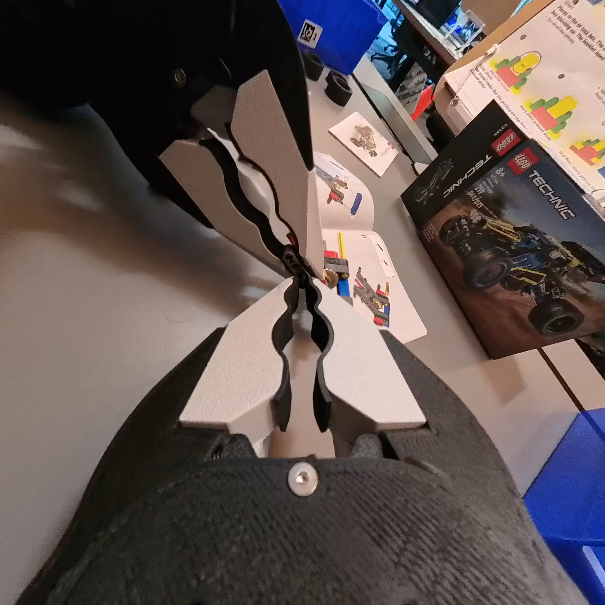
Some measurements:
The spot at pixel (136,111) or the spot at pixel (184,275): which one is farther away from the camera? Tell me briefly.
The spot at pixel (184,275) is farther.
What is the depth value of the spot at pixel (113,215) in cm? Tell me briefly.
Roughly 16.7 cm from the viewpoint.
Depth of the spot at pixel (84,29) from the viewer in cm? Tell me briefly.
Maybe 9.7 cm.
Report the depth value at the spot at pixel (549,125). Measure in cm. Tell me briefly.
Looks like 33.1 cm.
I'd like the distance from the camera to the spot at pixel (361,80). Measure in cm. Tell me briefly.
57.9 cm or so.
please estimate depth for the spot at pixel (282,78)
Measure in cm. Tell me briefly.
The spot at pixel (282,78) sits about 10.1 cm away.
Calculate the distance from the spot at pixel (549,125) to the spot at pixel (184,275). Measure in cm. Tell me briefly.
My estimate is 48.2 cm.
